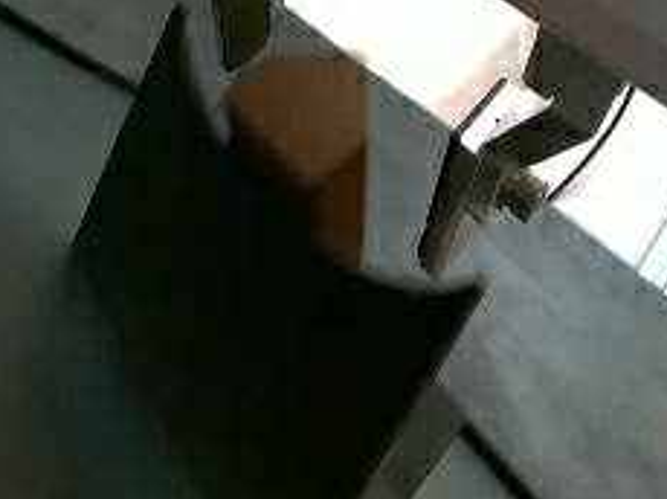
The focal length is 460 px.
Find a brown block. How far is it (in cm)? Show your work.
Position in the image: (300, 123)
Opposite edges: (247, 161), (363, 161)
Apparent span = 363 − 247 = 116 px
True span ≈ 3.2 cm
Depth = focal length × true span ÷ apparent span = 460 × 3.2 ÷ 116 = 12.7 cm
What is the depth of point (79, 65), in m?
0.348
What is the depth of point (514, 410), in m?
0.300
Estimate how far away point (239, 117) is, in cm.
12.5
